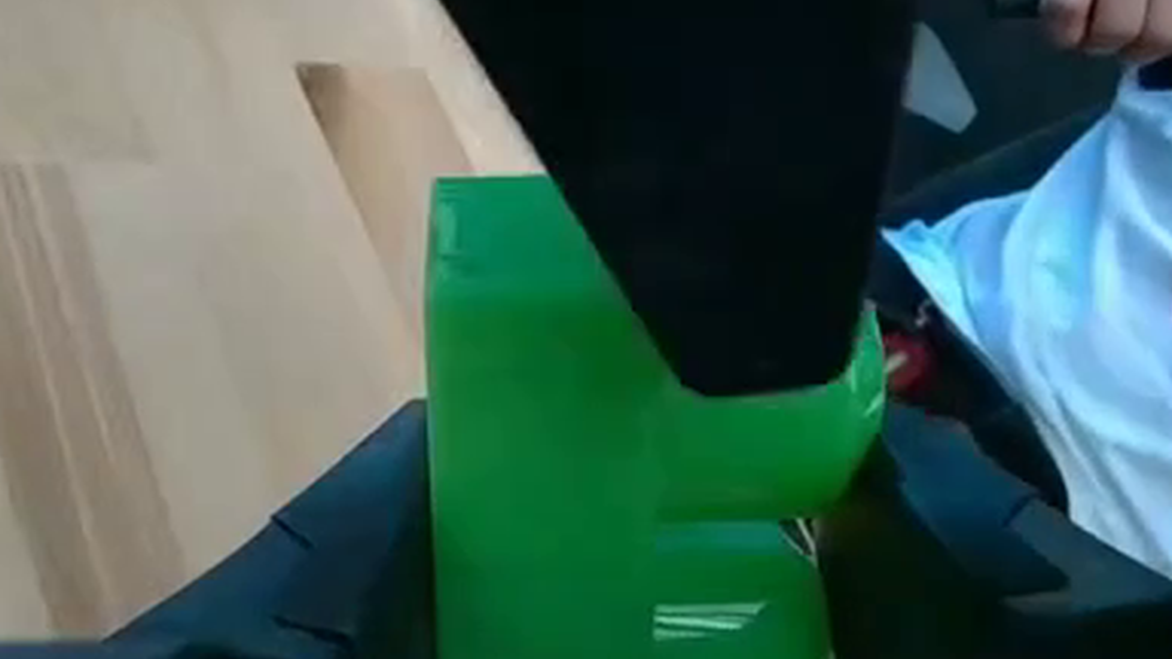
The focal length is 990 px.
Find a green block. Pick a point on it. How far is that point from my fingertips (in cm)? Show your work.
Where the fingertips would meet: at (585, 458), depth ≈ 11.0 cm
Green block: at (630, 599), depth ≈ 7.6 cm
Forward = object depth − fingertip depth = 7.6 − 11.0 = -3.4 cm
Right of the fingertips ≈ 0.0 cm
Down from the fingertips ≈ 0.5 cm
Total distance = √(forward² + right² + down²) = √((-3.4)² + 0.0² + 0.5²) = 3.4 cm
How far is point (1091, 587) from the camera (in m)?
0.06
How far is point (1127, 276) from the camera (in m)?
0.70
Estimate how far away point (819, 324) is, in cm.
6.2
